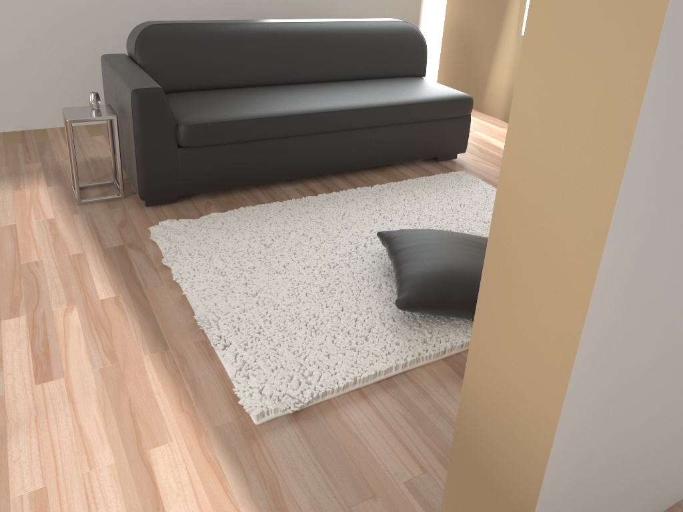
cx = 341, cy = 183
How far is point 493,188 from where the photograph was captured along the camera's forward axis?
3563mm

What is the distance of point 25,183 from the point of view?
3.30 m

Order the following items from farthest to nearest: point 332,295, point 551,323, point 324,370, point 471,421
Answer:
point 332,295 > point 324,370 > point 471,421 > point 551,323

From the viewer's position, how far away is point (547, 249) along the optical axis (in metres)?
1.06

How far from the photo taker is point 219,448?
1.69 metres

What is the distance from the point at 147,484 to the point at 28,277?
48.9 inches

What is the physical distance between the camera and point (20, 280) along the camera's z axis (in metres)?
2.42

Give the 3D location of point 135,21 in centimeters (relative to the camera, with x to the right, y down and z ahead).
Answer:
(-148, -117, 423)

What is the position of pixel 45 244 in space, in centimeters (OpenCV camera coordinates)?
(-136, 28, 270)

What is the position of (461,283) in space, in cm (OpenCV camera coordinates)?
(46, 38, 224)

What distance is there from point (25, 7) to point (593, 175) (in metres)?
4.00

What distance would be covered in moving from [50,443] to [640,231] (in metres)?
1.64

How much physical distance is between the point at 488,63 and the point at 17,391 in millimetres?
4377

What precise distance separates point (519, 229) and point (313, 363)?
112 cm

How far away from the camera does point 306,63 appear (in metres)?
3.88

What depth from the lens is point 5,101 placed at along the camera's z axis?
4.01m

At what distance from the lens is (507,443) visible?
1.24 metres

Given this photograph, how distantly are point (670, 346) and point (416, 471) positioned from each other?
31.5 inches

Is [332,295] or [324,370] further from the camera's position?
[332,295]

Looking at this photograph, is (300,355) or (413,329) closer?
(300,355)

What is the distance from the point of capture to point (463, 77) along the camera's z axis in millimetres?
5461

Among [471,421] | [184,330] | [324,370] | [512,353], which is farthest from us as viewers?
[184,330]

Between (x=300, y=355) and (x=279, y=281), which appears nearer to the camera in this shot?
(x=300, y=355)
